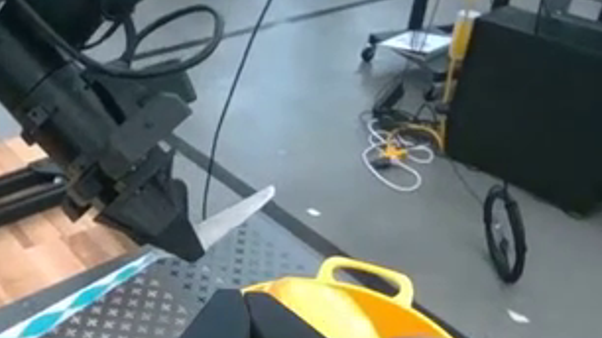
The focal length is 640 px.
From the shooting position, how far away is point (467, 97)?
2643mm

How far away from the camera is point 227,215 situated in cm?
51.4

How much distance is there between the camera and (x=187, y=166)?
2510mm

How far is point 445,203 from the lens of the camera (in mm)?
2501

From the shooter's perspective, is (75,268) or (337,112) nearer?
(75,268)

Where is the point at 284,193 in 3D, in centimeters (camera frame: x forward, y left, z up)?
(242.8, 7.1, -9.5)

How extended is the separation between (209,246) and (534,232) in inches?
84.28

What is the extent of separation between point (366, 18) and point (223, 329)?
167.82 inches

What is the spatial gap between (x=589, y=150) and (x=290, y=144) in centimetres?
110.0

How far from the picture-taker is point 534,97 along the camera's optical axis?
2.49 m

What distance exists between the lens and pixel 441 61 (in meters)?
3.31

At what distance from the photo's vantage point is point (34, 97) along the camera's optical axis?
386 millimetres

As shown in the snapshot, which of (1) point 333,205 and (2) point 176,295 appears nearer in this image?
(2) point 176,295

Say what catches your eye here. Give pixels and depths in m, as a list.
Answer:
- slim silver-and-blue knife (87, 297): 0.419 m

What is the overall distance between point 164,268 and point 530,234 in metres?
2.14

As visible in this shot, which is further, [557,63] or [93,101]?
[557,63]

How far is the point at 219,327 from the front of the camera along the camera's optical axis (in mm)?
89

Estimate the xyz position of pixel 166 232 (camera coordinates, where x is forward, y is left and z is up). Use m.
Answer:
(0.421, 0.091, -0.043)
